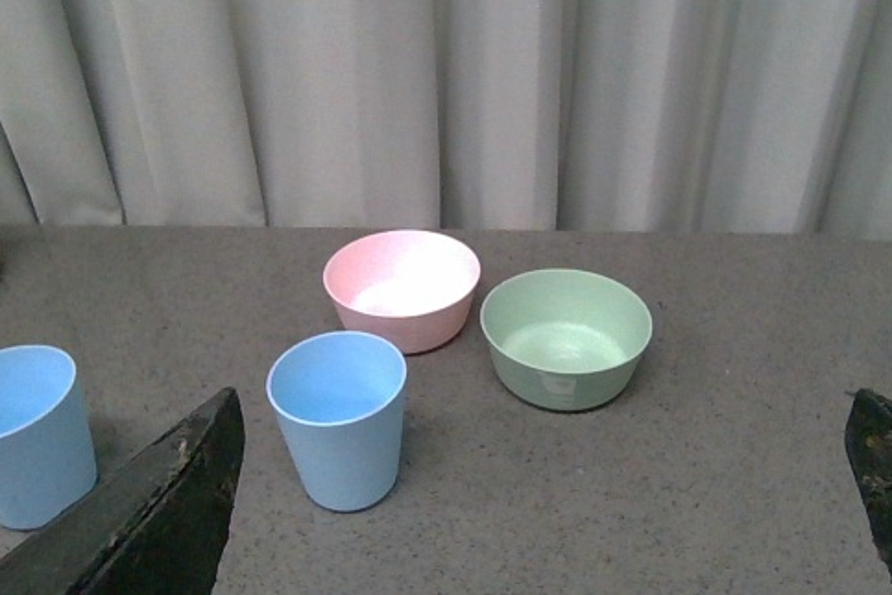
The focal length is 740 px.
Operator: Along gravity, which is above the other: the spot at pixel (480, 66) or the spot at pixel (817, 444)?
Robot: the spot at pixel (480, 66)
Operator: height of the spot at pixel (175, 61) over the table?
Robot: about 17.2 centimetres
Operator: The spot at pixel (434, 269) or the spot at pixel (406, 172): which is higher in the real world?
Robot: the spot at pixel (406, 172)
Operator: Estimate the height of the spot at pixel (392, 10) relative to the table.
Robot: about 21.3 centimetres
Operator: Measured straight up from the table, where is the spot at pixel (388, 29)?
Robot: about 19.8 centimetres
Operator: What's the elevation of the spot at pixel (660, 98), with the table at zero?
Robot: about 13.2 centimetres
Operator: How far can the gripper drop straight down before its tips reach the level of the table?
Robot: about 27.9 centimetres
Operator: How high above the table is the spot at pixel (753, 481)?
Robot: about 0.0 centimetres
